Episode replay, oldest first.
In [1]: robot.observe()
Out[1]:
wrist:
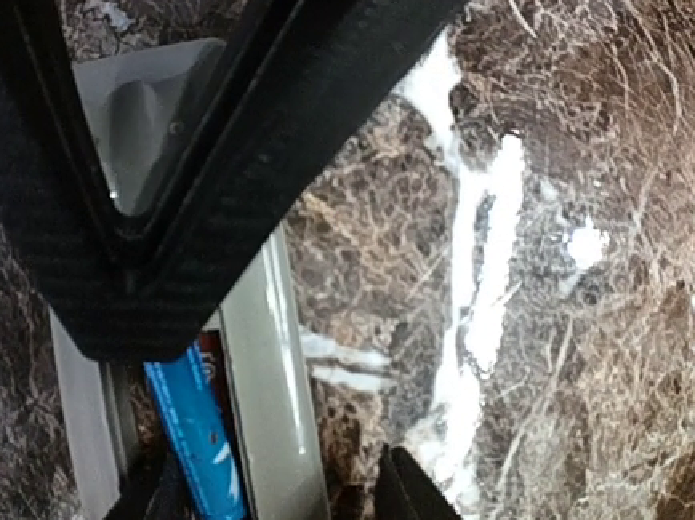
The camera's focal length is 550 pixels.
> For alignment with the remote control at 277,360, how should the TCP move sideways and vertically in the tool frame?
0.0 in left; 0.8 in up
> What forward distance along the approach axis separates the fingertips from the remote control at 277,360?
0.4 in
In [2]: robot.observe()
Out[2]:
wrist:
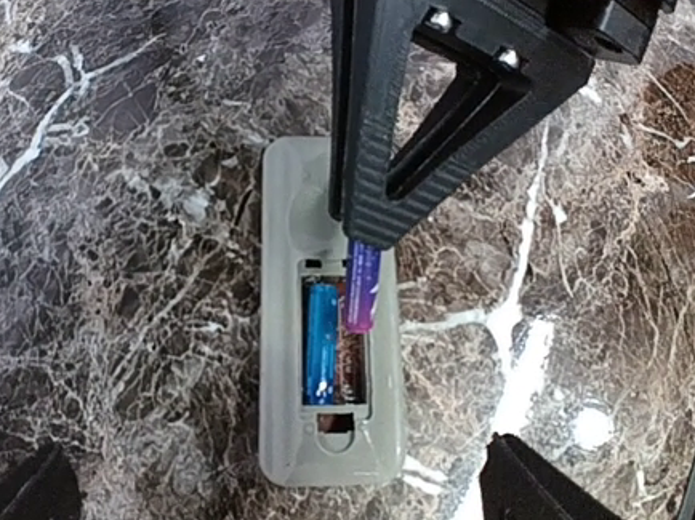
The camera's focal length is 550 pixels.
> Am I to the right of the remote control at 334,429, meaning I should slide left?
No
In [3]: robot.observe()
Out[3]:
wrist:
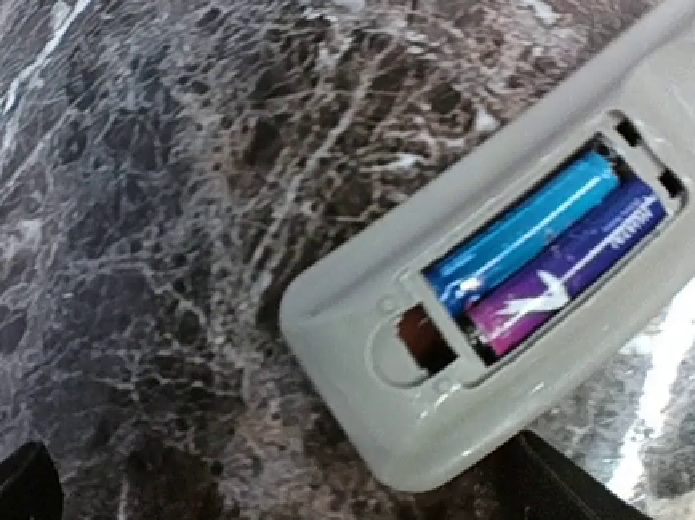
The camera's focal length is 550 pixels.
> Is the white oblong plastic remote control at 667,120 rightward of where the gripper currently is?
Yes
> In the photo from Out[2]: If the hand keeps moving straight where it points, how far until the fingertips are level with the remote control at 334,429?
2.2 in
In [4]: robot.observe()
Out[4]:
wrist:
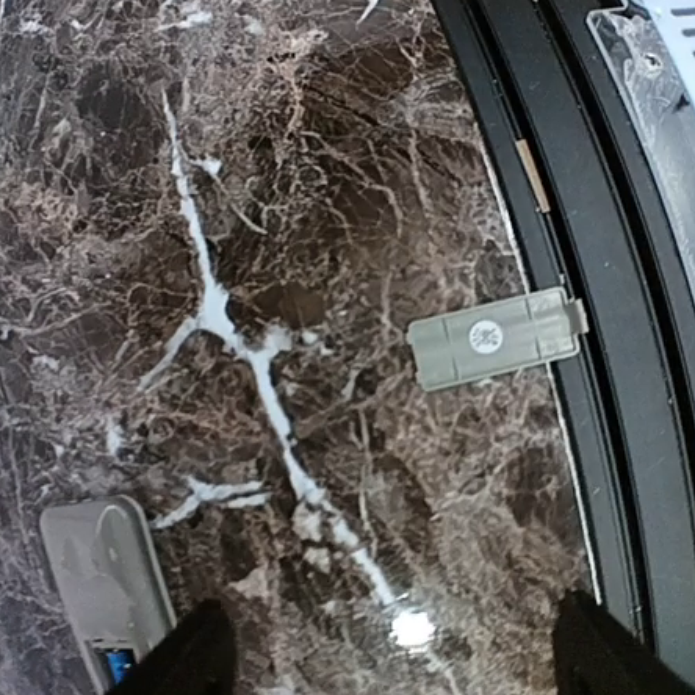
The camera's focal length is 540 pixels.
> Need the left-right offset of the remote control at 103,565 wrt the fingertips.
4.2 in left
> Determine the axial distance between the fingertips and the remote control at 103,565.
2.3 in
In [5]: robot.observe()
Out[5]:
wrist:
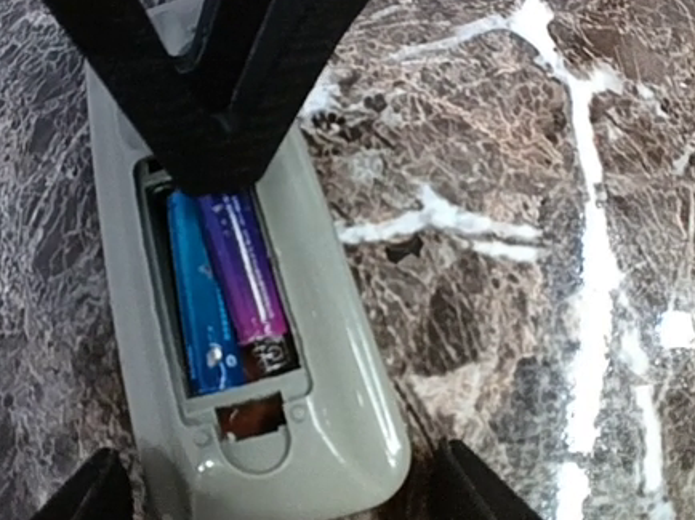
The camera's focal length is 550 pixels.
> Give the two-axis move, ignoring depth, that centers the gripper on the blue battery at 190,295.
0.7 in left; 1.0 in up
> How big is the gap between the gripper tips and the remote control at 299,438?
0.5 in
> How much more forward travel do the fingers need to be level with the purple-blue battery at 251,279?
0.8 in
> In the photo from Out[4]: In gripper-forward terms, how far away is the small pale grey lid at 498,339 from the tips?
4.0 in
